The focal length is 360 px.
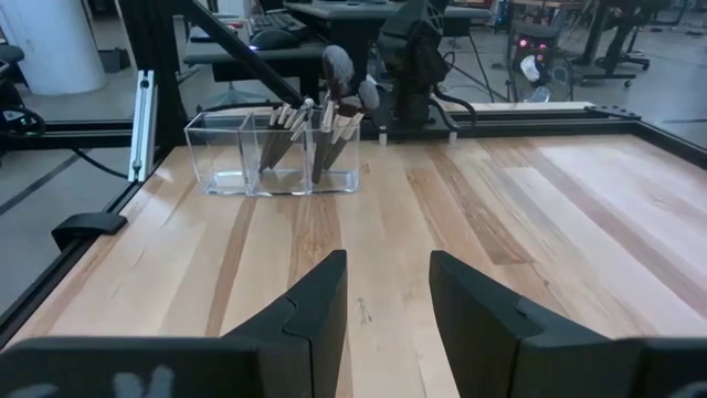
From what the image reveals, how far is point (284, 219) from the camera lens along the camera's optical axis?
0.364m

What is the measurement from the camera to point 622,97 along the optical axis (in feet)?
11.570

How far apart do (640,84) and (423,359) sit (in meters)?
5.024

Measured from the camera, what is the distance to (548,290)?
285 mm

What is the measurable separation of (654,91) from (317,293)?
491.9cm

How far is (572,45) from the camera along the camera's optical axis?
3853mm

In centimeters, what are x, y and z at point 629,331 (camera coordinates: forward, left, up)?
(25.1, -19.4, -9.2)

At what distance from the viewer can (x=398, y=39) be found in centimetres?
47.2

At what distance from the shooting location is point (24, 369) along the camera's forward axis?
36 millimetres

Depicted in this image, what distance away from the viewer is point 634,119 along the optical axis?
57.5cm

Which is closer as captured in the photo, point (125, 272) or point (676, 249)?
point (125, 272)

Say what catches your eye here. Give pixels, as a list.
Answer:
- clear plastic container (281,160)

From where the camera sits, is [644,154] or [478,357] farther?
[644,154]

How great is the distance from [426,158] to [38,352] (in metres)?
0.479

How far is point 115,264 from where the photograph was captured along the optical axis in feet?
0.996

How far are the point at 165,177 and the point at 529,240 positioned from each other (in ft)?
1.363

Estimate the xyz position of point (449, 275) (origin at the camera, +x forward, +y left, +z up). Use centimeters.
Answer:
(8.8, -2.3, -1.8)

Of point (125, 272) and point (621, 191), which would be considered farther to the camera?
point (621, 191)
